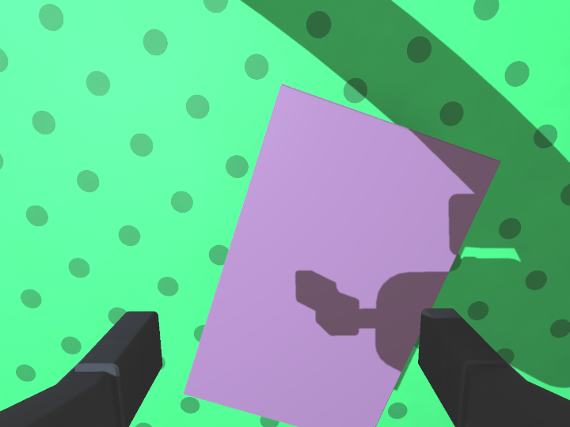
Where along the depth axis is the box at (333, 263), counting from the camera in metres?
0.201

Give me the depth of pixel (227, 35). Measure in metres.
0.263

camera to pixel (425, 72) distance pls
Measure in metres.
0.268

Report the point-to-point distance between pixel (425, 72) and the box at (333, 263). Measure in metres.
0.166

